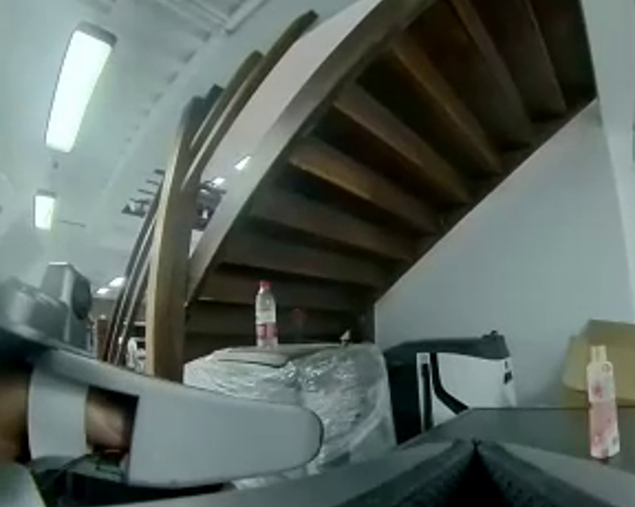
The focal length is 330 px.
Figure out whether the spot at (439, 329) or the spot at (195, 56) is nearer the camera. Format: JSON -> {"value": "spot at (195, 56)"}
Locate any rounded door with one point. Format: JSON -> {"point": null}
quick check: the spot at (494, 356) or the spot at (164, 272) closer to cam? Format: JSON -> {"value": "spot at (494, 356)"}
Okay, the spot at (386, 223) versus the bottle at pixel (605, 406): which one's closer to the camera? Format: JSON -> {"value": "bottle at pixel (605, 406)"}
